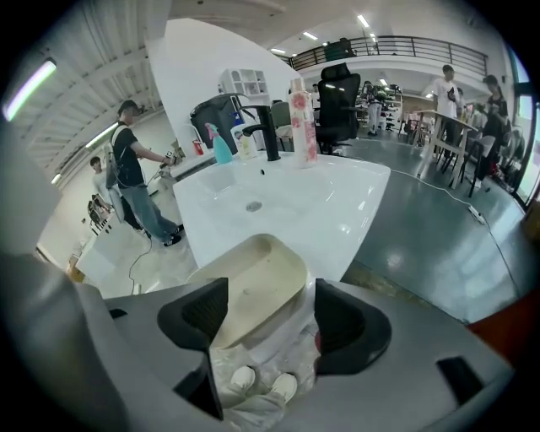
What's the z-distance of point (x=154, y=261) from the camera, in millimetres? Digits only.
1194
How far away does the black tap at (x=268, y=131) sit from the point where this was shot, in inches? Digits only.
13.7
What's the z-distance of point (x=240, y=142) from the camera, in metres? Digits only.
0.462
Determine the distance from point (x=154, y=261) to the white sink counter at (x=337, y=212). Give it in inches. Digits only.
75.3
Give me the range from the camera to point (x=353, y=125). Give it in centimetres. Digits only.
84.8
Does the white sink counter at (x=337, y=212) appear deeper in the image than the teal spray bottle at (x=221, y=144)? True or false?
False.
